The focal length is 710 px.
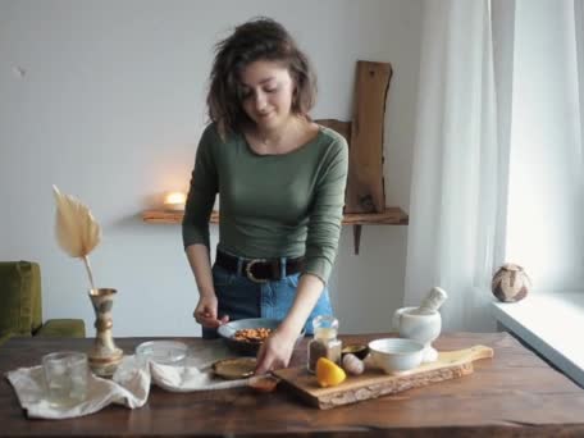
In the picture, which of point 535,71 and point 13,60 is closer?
point 535,71

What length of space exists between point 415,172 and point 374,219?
1.23ft

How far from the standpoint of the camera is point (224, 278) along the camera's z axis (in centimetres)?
191

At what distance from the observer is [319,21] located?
2.98 metres

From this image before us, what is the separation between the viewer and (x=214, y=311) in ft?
5.89

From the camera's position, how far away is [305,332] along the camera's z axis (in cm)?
190

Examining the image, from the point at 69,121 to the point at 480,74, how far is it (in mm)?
1669

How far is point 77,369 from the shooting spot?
1402mm

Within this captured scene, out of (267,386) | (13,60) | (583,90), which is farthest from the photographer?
(13,60)

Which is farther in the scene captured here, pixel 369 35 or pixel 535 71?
pixel 369 35

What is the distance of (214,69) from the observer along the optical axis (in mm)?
1824

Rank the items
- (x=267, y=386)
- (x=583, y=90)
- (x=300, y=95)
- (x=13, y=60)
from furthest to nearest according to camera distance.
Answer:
(x=13, y=60), (x=583, y=90), (x=300, y=95), (x=267, y=386)

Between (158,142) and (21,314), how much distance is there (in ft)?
2.91

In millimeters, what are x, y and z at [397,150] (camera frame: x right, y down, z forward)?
(456, -296, 3061)

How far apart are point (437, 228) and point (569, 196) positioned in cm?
45

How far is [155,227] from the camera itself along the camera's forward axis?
3.05m

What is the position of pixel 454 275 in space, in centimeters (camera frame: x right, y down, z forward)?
(55, 20, 243)

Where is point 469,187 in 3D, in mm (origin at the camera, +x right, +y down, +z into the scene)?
(600, -106, 2406)

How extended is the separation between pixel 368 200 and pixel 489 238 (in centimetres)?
67

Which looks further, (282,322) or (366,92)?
(366,92)

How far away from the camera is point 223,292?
1912mm

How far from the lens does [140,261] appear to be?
3062 mm

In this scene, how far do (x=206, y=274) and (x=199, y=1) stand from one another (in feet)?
4.87
